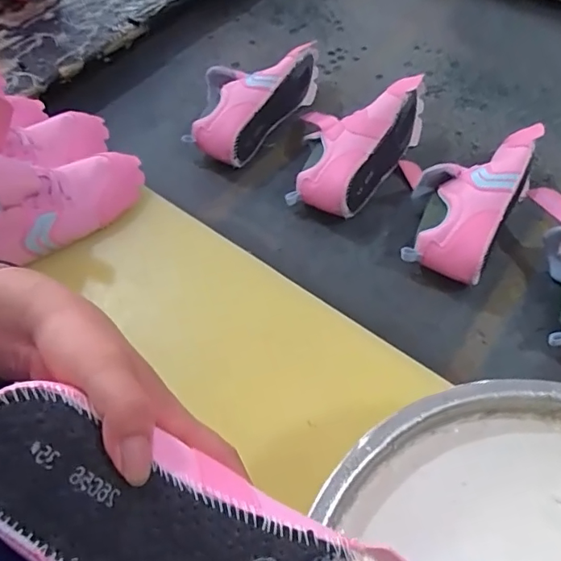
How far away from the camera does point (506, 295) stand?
0.58 m

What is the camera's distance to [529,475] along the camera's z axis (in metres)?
0.36

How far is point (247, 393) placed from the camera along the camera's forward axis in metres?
0.48

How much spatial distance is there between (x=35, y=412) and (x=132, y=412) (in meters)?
0.05

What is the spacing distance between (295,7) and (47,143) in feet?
1.84

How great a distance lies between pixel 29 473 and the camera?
0.22 meters

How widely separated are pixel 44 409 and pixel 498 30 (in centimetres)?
92.8

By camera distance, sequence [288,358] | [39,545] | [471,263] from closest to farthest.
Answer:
1. [39,545]
2. [288,358]
3. [471,263]

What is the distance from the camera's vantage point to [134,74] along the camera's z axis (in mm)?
822

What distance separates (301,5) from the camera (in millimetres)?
930

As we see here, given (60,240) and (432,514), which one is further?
(60,240)

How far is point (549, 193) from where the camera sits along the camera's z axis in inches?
22.82

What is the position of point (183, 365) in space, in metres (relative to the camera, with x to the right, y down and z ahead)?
(-0.096, 0.084, 0.503)

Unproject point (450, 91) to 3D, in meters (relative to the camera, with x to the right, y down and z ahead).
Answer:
(0.264, -0.293, 0.785)

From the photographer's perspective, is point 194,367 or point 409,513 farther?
point 194,367

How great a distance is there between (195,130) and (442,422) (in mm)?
490

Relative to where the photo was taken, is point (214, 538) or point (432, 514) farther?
point (432, 514)

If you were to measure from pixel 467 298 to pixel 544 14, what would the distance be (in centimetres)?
62.7

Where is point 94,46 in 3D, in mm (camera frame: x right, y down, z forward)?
(-287, -362, 783)

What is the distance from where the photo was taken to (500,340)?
1.784 feet

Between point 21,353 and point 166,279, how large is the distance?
0.27 metres

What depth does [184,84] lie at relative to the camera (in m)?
0.83

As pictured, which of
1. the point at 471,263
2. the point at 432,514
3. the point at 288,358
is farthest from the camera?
the point at 471,263
